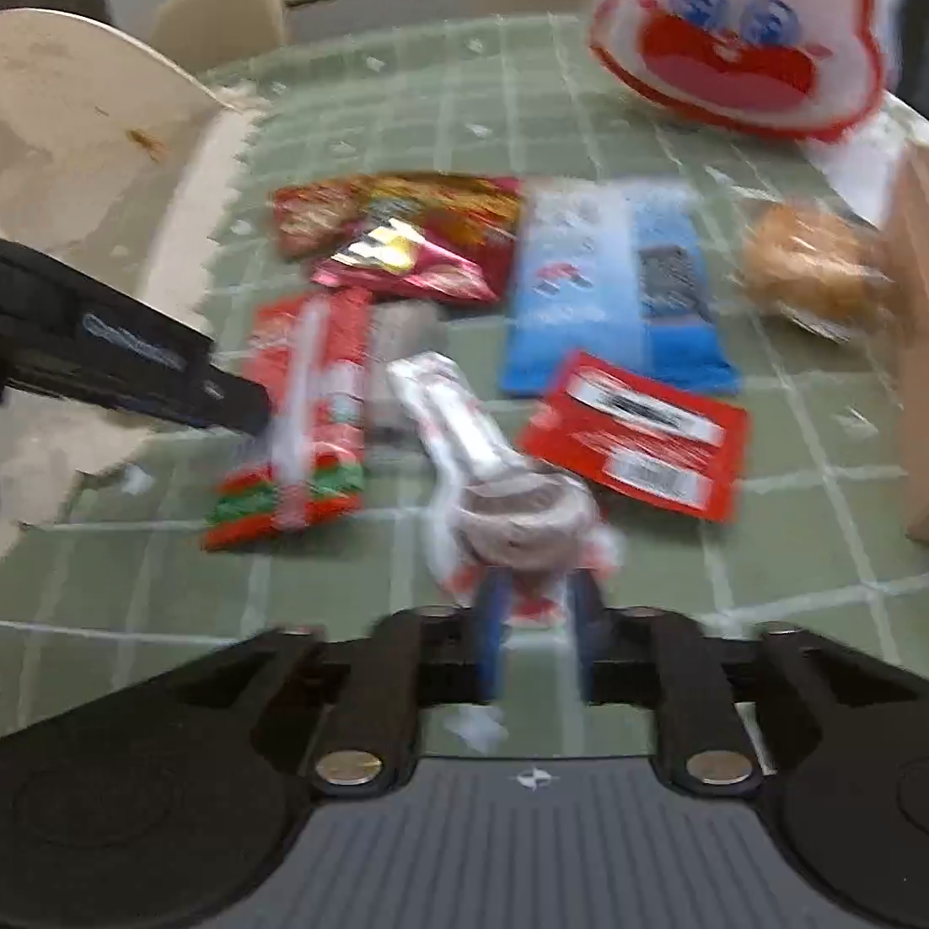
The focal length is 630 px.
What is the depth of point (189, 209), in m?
0.367
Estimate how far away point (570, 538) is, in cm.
19.4
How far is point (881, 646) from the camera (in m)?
0.170
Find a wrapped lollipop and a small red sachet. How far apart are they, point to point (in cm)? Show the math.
Wrapped lollipop: at (523, 514), depth ≈ 20.1 cm
Small red sachet: at (636, 430), depth ≈ 22.4 cm
Offset across the image ≈ 4.9 cm
Depth offset = 22.4 - 20.1 = 2.3 cm
Straight-line distance = sqrt(offset across the image^2 + depth offset^2) = sqrt(4.9^2 + 2.3^2) = 5.4 cm
